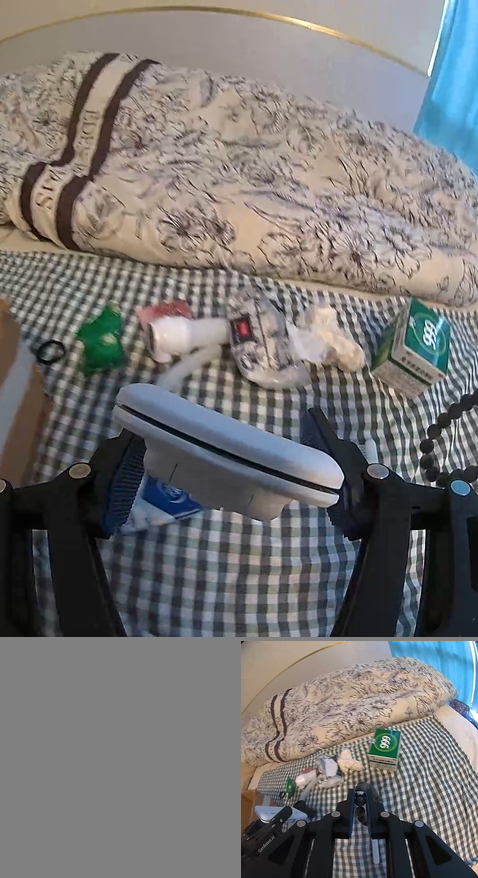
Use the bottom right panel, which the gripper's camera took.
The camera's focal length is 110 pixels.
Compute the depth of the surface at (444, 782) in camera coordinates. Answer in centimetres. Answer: Around 23.2 cm
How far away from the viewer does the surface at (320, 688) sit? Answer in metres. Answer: Around 0.584 m
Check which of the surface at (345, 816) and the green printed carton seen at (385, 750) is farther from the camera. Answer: The green printed carton seen at (385, 750)
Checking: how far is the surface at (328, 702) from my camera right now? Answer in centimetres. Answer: Around 55.2 cm
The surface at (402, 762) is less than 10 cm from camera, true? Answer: No
